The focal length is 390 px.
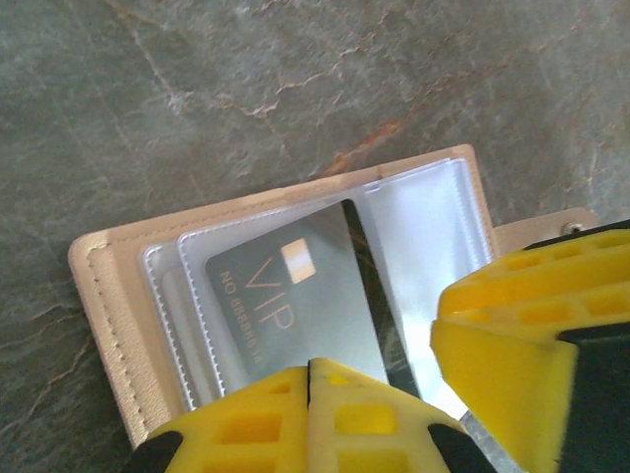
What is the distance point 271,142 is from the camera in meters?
0.12

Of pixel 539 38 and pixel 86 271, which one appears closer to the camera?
pixel 86 271

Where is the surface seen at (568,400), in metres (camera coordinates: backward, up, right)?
(-0.078, -0.033, 0.050)

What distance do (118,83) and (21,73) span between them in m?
0.02

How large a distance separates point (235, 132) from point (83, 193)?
0.144ft

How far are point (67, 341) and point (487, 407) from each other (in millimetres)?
97

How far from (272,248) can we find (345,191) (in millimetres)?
36

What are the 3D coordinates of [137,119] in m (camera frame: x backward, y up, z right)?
(-0.097, 0.029, -0.045)

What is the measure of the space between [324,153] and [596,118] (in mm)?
277

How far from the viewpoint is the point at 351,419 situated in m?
0.07

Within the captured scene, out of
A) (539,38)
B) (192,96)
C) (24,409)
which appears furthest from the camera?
(539,38)

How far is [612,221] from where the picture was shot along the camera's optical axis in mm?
294

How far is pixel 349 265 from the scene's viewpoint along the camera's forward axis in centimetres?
13.3

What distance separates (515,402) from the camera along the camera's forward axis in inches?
3.39

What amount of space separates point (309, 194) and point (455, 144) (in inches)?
3.61

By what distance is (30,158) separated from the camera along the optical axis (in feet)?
0.27

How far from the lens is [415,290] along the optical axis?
0.15 m

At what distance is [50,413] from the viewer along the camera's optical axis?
3.17 inches

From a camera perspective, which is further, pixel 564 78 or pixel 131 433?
pixel 564 78

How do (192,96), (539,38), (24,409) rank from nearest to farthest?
1. (24,409)
2. (192,96)
3. (539,38)

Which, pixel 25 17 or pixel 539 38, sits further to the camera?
pixel 539 38

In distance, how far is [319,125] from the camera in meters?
0.13

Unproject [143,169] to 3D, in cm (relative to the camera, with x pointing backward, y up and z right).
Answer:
(-9.7, 1.7, -4.3)
